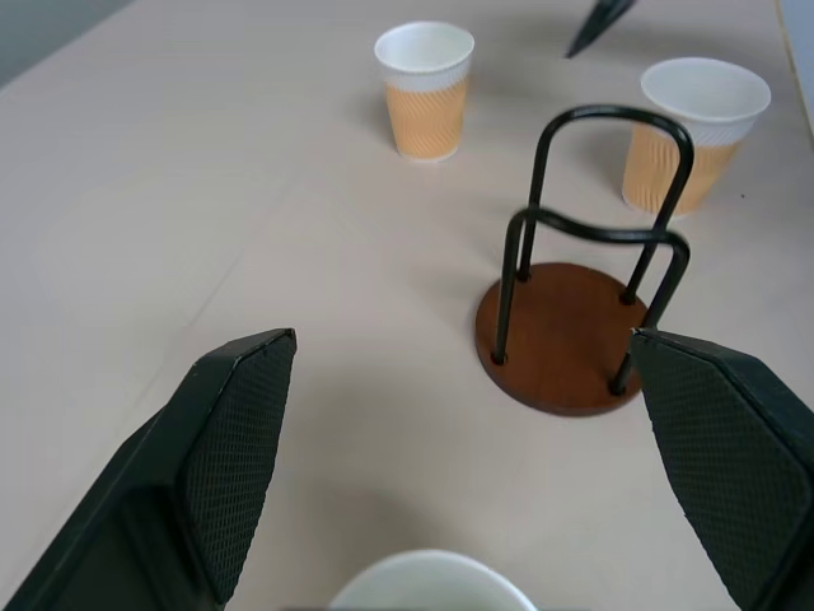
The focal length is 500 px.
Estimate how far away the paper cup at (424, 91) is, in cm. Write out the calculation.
Actual span ≈ 5.8 cm
Edge pixels: (387, 91), (466, 91)
Span in the image = 466 - 387 = 79 px
Distance from the camera = focal length × actual span / span in the image = 500 × 5.8 / 79 = 36.7 cm
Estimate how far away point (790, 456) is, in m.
0.061
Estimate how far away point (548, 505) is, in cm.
24.4
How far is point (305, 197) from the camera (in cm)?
39.6
